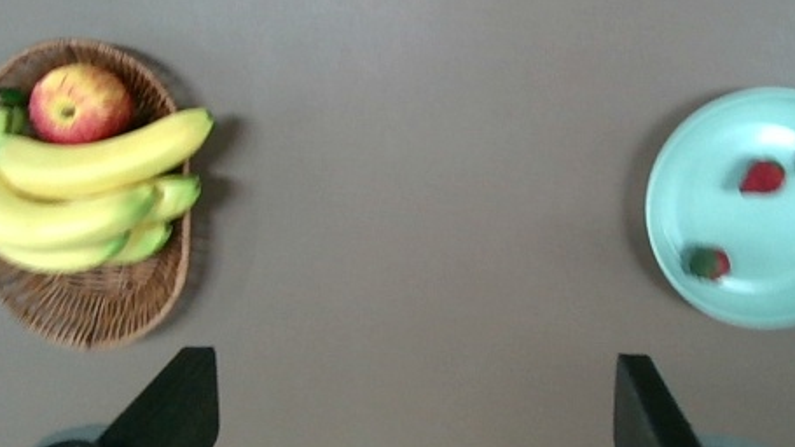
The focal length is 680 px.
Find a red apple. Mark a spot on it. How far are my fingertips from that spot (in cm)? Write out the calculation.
Where the fingertips would meet: at (417, 392), depth ~ 16.4 cm
Red apple: at (79, 103), depth ~ 54.9 cm
Forward = object depth - fingertip depth = 54.9 - 16.4 = 38.5 cm
Right of the fingertips ~ -30.0 cm
Down from the fingertips ~ -8.9 cm
Total distance = sqrt(forward**2 + right**2 + down**2) = sqrt(38.5**2 + (-30.0)**2 + (-8.9)**2) = 49.6 cm
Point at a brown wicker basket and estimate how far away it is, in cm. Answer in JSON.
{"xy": [107, 304], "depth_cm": 62.7}
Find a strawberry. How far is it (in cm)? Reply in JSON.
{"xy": [762, 177], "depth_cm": 55.0}
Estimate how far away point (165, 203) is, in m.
0.56
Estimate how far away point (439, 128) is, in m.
0.60
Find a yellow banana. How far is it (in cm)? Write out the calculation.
Location: (48, 171)
Edge pixels: (1, 172), (203, 142)
Apparent size = sqrt((203 - 1)**2 + (172 - 142)**2) = 204 px
Physical size ~ 15.9 cm
Distance from the camera = focal length * physical size / apparent size = 680 * 15.9 / 204 = 53.0 cm
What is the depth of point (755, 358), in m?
0.60
